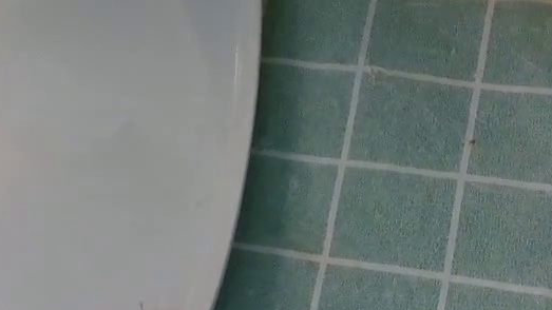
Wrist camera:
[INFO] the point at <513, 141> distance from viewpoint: 36.3 cm
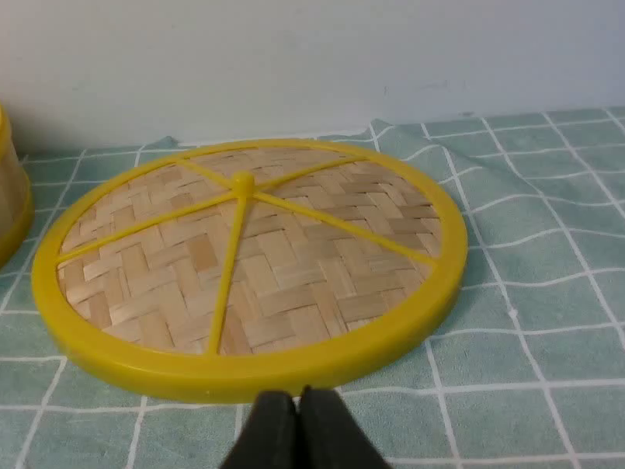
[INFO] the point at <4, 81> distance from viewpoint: 54.9 cm
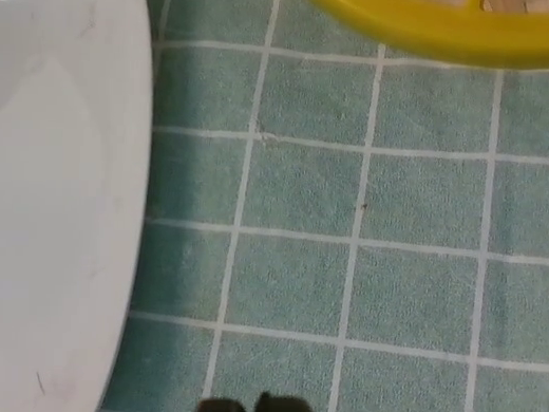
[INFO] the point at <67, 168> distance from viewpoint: 40.0 cm
